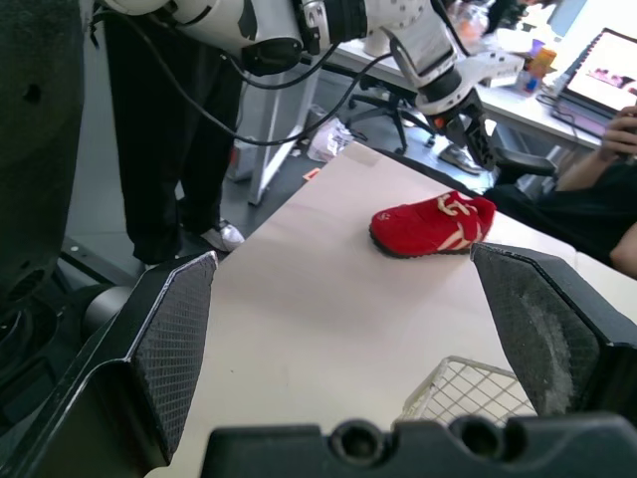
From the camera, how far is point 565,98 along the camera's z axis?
134.4 centimetres

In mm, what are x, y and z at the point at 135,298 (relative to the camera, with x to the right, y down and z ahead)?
(-34, 11, 71)

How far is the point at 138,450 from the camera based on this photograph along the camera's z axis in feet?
0.214

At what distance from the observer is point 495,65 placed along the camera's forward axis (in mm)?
410

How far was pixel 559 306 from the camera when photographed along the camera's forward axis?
0.068 meters

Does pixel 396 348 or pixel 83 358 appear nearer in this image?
pixel 83 358

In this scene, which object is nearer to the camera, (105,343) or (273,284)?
(105,343)

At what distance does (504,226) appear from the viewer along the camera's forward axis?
576 mm

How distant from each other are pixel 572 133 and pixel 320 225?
1.000 m

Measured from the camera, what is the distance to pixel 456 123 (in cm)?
45.2

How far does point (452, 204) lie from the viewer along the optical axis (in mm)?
471

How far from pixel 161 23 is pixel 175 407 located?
31.8 cm

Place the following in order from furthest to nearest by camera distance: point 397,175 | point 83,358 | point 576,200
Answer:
1. point 576,200
2. point 397,175
3. point 83,358

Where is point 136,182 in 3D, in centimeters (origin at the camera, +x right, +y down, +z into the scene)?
(-39.8, -12.0, 84.0)

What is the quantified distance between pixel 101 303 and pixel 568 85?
5.052ft

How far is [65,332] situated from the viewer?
37.2 cm

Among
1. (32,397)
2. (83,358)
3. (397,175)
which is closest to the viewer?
(83,358)

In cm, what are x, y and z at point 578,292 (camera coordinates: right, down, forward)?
(4.5, 1.0, 6.8)

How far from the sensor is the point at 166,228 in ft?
3.173

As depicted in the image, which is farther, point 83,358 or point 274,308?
point 274,308

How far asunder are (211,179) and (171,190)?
0.577ft

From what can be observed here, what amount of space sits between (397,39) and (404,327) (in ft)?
0.937

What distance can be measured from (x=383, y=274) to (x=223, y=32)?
29.0 cm
